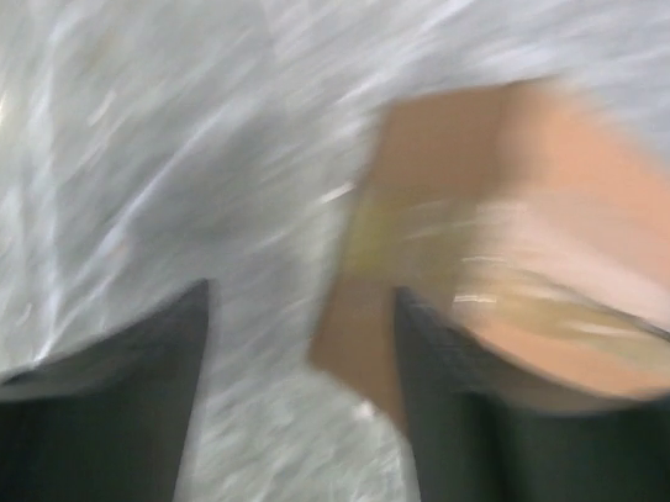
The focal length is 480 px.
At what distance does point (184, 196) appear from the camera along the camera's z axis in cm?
23.1

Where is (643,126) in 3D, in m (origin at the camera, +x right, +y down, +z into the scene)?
(0.275, -0.111, 0.432)

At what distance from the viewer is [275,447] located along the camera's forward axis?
282 mm

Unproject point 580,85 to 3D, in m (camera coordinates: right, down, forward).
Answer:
(0.191, -0.129, 0.376)

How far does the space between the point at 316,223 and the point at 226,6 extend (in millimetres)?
120

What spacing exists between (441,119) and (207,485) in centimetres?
22.9

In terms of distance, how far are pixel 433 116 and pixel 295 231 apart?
94mm

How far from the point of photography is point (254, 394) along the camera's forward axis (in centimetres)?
26.9

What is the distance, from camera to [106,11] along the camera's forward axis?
0.201m

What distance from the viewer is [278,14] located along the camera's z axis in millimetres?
241

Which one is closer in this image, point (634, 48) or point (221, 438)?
point (221, 438)

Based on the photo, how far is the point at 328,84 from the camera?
0.859 feet

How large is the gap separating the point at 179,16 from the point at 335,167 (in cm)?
10.9

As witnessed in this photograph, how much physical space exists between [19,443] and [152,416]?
4.1cm

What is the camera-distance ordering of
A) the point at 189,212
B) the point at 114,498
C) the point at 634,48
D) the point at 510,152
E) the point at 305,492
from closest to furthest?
1. the point at 114,498
2. the point at 510,152
3. the point at 189,212
4. the point at 305,492
5. the point at 634,48

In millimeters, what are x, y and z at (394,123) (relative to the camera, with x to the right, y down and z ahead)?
(33, -71, 270)

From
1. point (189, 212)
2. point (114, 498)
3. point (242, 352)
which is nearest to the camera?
point (114, 498)

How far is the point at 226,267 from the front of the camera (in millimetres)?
248

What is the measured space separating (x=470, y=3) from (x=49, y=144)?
260 mm

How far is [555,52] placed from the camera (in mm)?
355

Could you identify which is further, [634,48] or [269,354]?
[634,48]

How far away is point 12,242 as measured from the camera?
0.646 ft

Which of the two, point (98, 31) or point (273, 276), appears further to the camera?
point (273, 276)
